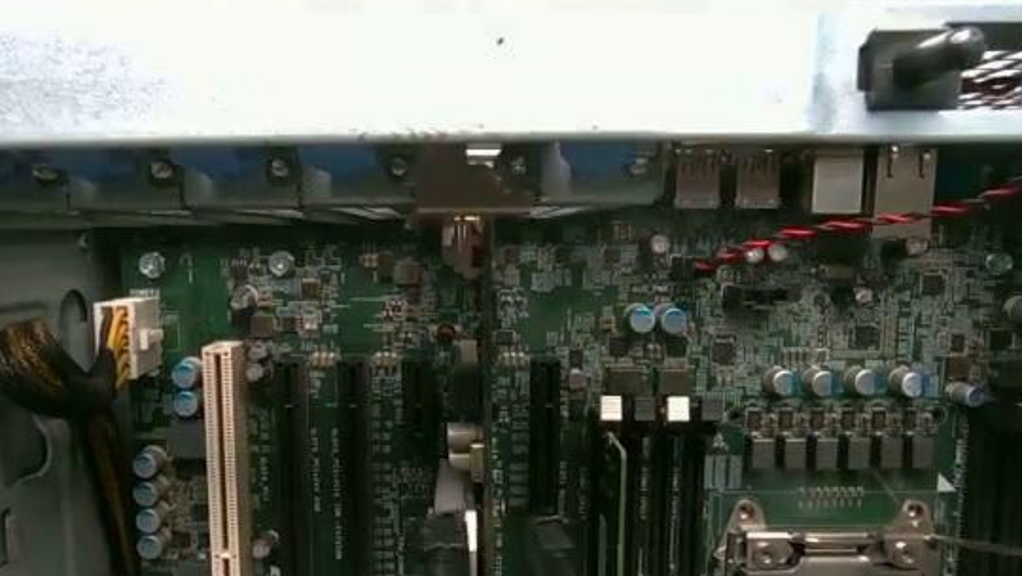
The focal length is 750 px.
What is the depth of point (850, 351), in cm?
23.9
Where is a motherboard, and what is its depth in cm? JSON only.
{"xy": [708, 383], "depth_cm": 24.1}
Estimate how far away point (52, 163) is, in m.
0.120
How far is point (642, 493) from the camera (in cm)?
24.1
